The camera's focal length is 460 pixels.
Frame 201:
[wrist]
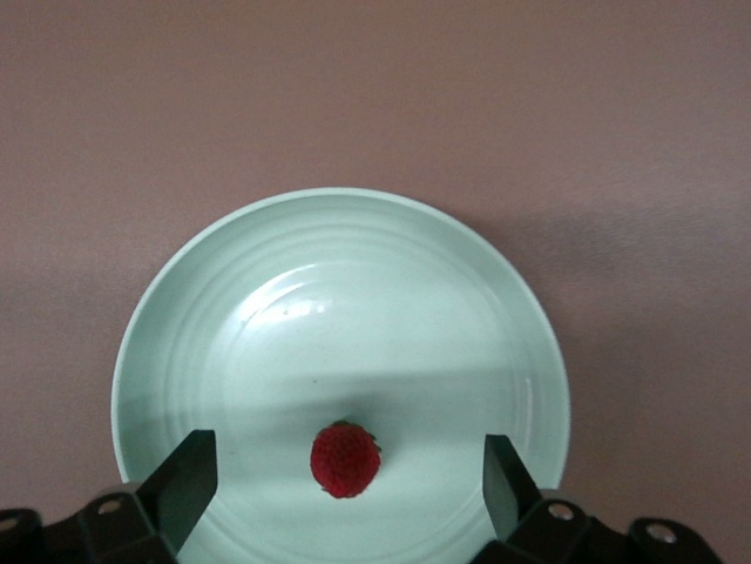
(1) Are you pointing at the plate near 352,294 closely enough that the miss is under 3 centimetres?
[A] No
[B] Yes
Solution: [A]
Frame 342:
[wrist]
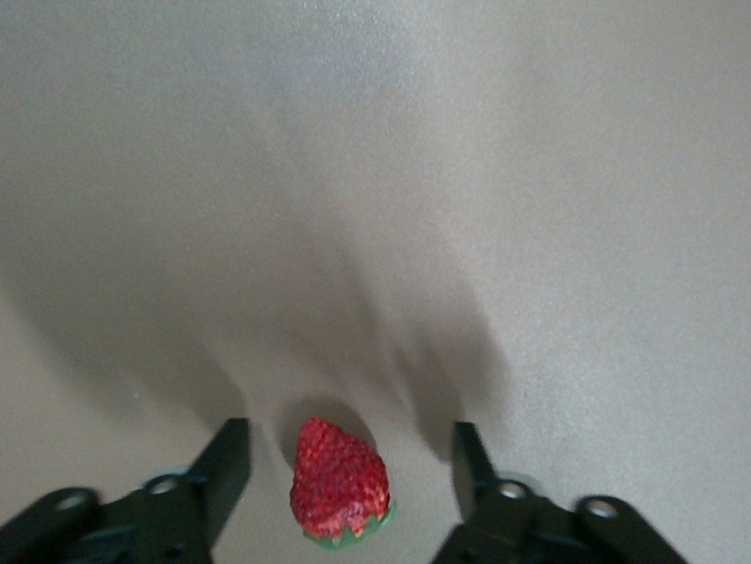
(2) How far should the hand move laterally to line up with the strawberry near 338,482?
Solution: left: 0.2 centimetres
